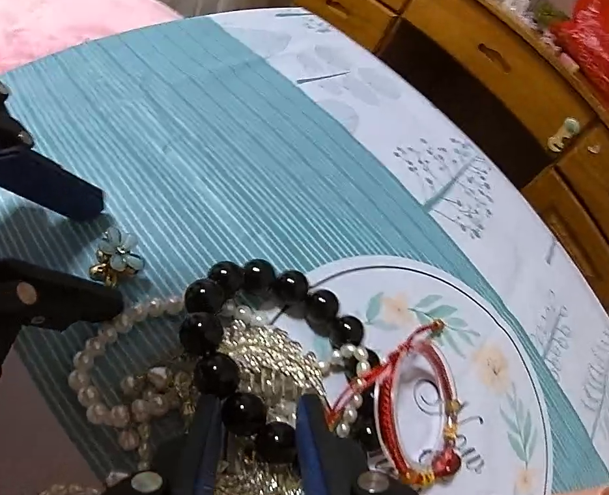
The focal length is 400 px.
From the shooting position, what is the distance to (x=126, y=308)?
14.5cm

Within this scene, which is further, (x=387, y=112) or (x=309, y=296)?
(x=387, y=112)

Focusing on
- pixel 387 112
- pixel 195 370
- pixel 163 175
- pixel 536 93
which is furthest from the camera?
pixel 536 93

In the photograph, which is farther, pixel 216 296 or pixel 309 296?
pixel 309 296

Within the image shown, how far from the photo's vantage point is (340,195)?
225mm

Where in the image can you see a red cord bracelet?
[413,408]

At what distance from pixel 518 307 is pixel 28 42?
615mm

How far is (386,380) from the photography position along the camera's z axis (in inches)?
5.91

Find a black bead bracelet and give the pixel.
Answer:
[256,277]

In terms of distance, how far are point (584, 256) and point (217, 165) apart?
87.7 centimetres

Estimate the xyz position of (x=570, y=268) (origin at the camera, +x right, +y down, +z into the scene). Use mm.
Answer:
(243, 9, 304)

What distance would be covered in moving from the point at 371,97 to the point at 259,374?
0.245m

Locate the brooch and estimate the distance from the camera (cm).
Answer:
(118, 253), 15.2 cm

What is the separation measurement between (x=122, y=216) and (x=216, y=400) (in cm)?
10.2

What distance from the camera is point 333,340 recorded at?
6.68 inches

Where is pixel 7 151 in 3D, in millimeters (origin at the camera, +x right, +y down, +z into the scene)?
(-103, -39, 111)

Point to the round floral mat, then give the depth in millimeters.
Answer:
(504, 349), 213 millimeters

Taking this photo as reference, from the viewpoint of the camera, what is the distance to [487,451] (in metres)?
0.171

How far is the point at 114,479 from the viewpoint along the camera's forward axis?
0.352 feet

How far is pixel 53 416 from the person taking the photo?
4.39 inches

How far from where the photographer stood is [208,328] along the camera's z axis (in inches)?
5.33
